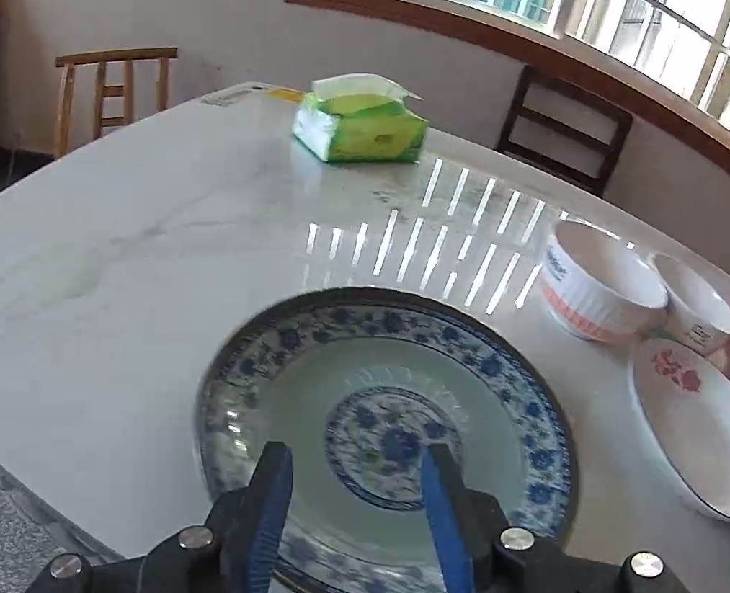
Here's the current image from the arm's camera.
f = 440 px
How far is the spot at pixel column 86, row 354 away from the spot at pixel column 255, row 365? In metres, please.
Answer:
0.110 m
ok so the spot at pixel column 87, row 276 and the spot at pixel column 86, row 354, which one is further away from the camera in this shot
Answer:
the spot at pixel column 87, row 276
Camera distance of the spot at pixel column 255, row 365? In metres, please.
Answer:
0.219 m
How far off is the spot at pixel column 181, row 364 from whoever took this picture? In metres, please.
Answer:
0.237 m
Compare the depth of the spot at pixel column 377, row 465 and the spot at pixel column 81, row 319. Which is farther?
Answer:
the spot at pixel column 81, row 319
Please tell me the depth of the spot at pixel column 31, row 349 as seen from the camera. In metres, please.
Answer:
0.216 m
